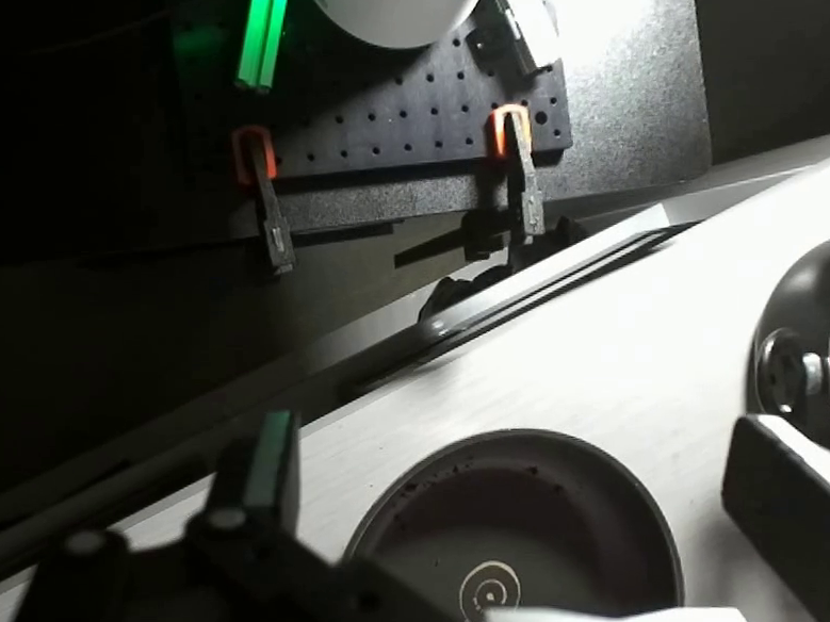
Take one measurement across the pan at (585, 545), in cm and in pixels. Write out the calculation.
Physical size ≈ 24.9 cm
Opposite edges: (353, 534), (660, 518)
Size in the image = sqrt((660 - 353)^2 + (534 - 518)^2) = 307 px
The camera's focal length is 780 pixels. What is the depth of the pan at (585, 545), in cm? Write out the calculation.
Distance from the camera = focal length * physical size / size in the image = 780 * 24.9 / 307 = 63.3 cm
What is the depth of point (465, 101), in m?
0.612
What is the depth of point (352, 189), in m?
0.606
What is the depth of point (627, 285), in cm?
72.3
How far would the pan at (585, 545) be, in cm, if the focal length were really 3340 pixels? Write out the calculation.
Distance from the camera = focal length * physical size / size in the image = 3340 * 24.9 / 307 = 270.9 cm
